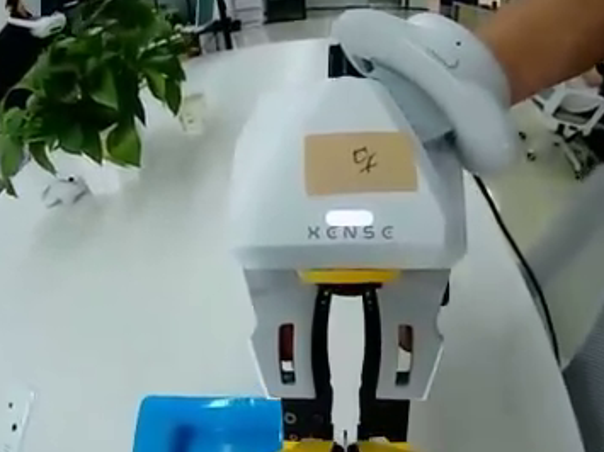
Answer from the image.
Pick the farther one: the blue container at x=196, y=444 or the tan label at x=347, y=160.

The blue container

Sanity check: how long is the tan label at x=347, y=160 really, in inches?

1.0 inches

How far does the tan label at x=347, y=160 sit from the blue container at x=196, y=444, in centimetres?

27.9 centimetres

